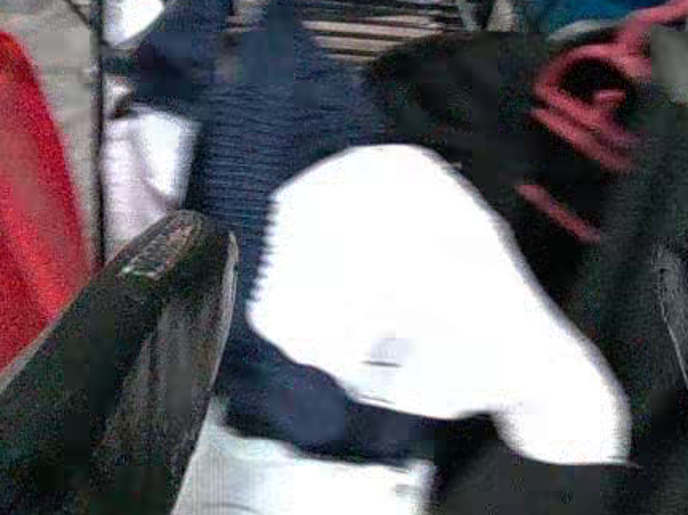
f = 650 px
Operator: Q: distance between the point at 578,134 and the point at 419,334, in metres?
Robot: roughly 0.128 metres
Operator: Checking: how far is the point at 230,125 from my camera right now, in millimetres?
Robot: roughly 263 millimetres
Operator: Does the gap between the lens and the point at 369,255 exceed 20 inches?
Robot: no
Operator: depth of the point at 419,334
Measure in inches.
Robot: roughly 10.3 inches
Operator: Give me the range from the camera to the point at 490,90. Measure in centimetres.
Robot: roughly 32.5 centimetres
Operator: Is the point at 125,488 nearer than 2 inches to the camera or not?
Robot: no
